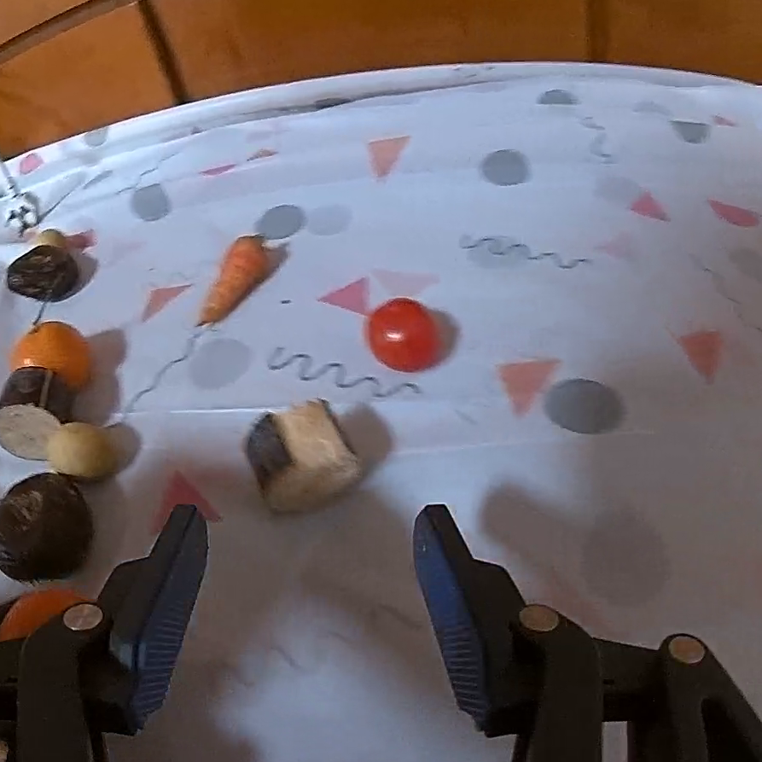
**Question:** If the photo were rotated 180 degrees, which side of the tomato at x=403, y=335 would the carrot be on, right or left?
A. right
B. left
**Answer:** A.

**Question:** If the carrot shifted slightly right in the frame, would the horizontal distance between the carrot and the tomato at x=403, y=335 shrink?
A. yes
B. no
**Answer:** A.

